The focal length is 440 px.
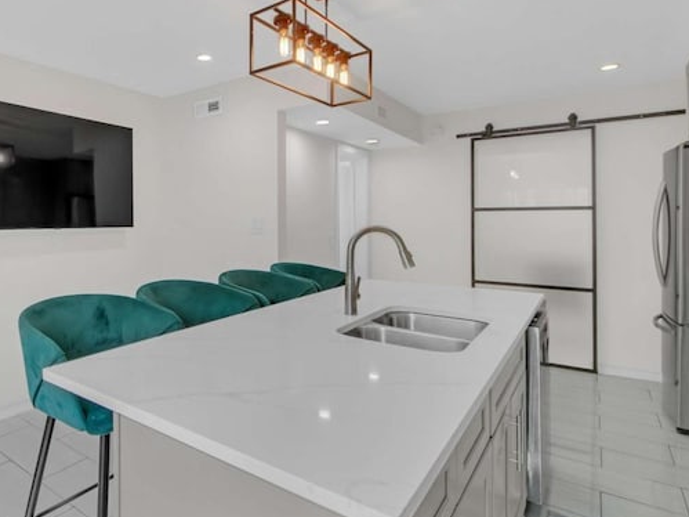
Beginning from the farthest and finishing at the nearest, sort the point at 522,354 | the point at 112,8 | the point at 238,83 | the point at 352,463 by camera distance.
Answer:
the point at 238,83, the point at 112,8, the point at 522,354, the point at 352,463

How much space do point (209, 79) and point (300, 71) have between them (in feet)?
2.61

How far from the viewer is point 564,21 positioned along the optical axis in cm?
255

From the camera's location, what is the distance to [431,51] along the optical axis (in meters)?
2.93

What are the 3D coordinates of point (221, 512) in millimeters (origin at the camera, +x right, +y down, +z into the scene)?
(-232, 475, 814)

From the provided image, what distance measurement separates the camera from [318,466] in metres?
0.68

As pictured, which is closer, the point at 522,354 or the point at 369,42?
the point at 522,354

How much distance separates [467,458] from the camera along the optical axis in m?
0.99

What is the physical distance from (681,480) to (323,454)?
2.48 meters

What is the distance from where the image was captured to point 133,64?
3.02 metres

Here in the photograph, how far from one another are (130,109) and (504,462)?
146 inches

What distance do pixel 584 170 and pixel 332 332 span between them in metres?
3.42

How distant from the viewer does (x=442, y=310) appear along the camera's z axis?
1.90m

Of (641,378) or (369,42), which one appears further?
(641,378)

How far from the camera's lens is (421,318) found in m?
1.92

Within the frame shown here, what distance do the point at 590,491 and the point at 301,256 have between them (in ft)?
8.88

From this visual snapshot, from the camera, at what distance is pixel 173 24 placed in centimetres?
244

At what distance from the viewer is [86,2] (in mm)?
2182

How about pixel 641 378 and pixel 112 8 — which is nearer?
pixel 112 8

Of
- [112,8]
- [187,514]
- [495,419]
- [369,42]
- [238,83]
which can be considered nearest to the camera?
[187,514]

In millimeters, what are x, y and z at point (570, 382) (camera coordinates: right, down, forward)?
(1858, 1020, 3761)

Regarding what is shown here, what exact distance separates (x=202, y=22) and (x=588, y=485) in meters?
3.17

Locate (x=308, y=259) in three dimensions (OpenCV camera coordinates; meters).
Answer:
(-0.35, 0.01, 4.17)
